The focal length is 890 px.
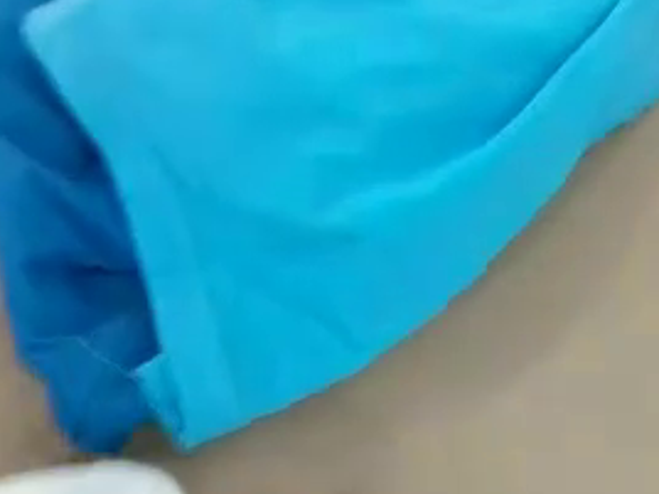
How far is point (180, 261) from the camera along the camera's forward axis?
355 mm

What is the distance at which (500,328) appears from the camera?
0.392 meters

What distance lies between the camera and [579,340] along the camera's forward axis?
1.287ft

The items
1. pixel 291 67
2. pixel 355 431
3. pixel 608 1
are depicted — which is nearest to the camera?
pixel 291 67

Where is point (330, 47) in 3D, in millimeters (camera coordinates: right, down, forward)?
(0, -72, 315)

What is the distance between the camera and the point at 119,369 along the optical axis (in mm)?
348

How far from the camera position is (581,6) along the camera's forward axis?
0.340 meters

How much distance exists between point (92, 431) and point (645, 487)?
0.800ft

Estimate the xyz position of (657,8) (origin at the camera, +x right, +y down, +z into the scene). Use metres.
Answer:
(0.142, -0.107, 0.365)

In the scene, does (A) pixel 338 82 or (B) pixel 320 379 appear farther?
(B) pixel 320 379

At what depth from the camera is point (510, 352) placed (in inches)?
15.33

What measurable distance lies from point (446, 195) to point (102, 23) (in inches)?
5.67

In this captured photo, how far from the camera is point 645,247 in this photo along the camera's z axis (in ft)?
1.328

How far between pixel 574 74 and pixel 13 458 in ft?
0.942

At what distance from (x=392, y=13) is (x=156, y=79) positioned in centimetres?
8.9

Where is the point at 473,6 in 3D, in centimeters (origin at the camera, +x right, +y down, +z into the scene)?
(5.3, -9.2, 32.5)

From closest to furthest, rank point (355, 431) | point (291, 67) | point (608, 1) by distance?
1. point (291, 67)
2. point (608, 1)
3. point (355, 431)

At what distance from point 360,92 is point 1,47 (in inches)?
6.30

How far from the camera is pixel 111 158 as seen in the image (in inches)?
14.05

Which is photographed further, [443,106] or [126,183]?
[126,183]

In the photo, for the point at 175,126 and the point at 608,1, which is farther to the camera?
the point at 608,1

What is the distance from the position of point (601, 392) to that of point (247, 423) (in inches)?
6.29

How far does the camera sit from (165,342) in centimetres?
34.5
